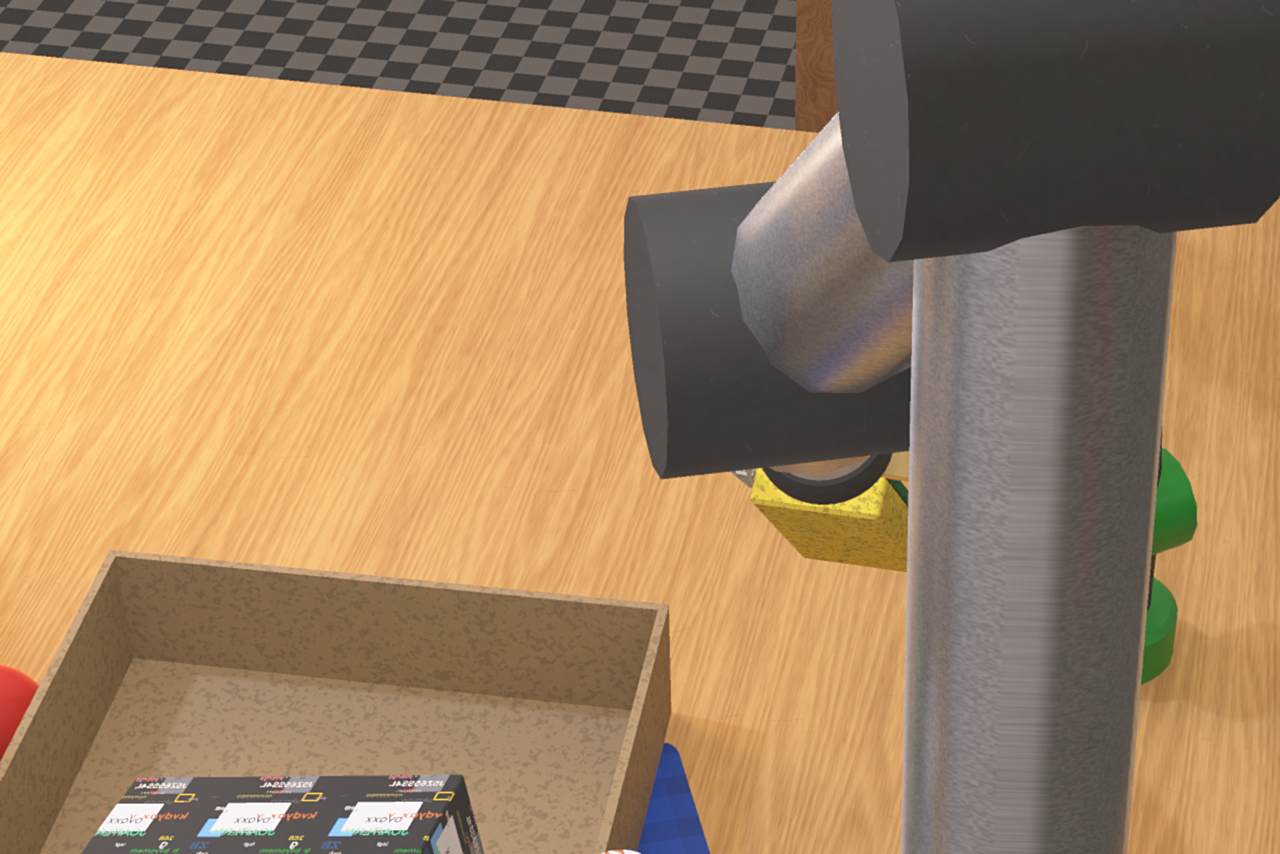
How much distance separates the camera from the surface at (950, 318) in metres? 0.88 m
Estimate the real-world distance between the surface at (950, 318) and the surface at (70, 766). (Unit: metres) 0.71 m
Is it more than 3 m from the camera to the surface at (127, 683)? no
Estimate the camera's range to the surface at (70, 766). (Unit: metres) 1.43 m
